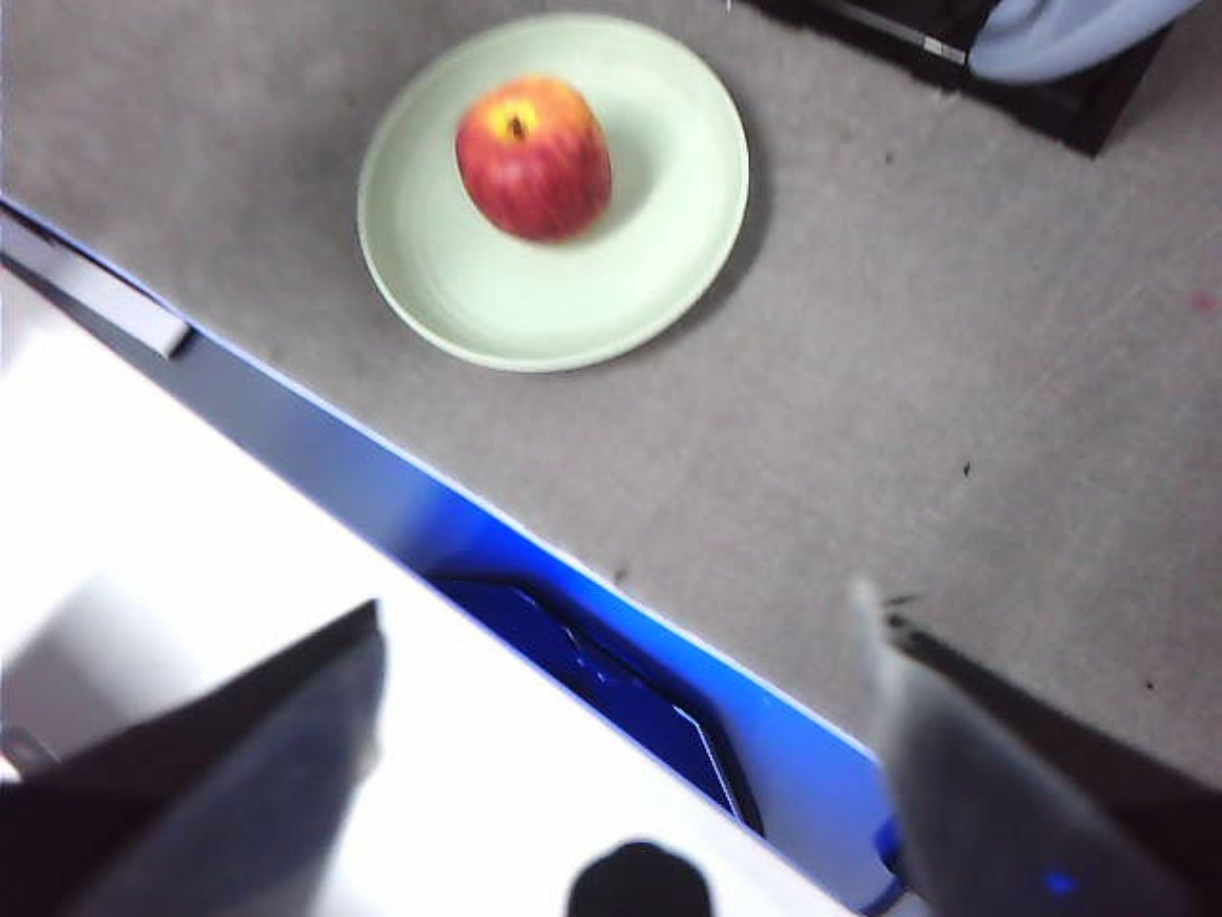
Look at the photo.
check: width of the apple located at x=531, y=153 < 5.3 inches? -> yes
